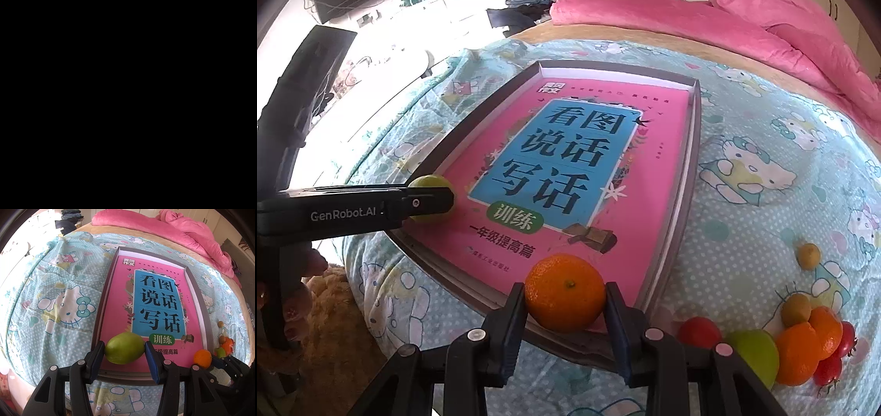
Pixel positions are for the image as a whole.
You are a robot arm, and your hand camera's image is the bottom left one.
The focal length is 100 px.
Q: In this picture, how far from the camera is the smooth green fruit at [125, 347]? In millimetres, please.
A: 105 millimetres.
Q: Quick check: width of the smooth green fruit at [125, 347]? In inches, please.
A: 2.0 inches.
